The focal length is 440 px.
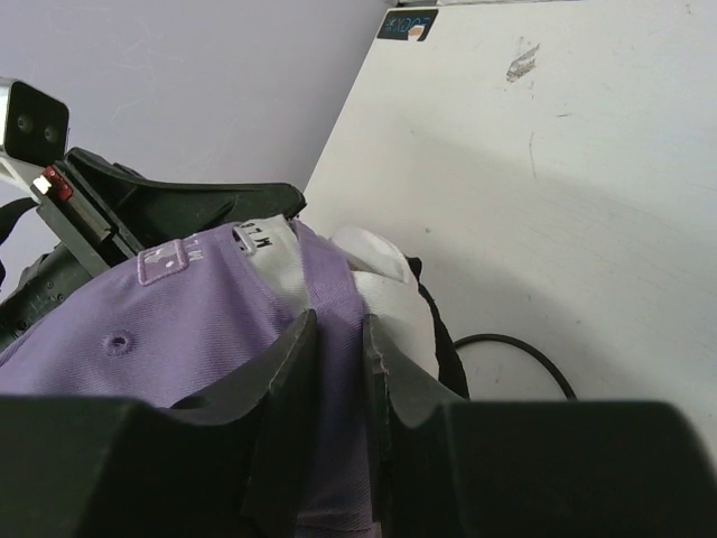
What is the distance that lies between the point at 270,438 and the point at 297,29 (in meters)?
0.59

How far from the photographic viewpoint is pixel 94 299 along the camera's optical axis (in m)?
0.15

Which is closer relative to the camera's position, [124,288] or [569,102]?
[124,288]

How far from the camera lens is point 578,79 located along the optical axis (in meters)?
0.30

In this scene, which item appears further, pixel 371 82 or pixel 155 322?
pixel 371 82

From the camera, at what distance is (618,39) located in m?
0.29

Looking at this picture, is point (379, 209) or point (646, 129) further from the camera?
point (379, 209)

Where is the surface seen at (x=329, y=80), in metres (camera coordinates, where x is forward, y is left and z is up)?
(0.597, 0.039, 0.267)

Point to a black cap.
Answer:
[439, 351]

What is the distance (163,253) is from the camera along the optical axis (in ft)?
0.54

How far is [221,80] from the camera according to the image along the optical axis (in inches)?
21.30

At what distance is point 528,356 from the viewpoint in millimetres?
284

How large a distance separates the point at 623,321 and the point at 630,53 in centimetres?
17.4

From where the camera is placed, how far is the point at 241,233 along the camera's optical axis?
0.16 metres

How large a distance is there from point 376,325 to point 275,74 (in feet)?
1.72

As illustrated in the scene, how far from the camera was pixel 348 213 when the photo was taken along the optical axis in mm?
501

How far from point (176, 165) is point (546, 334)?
0.49 metres

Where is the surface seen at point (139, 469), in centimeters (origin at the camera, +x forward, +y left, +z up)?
(3.3, 1.7, -1.5)

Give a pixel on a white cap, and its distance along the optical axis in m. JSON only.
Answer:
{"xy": [392, 296], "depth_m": 0.150}
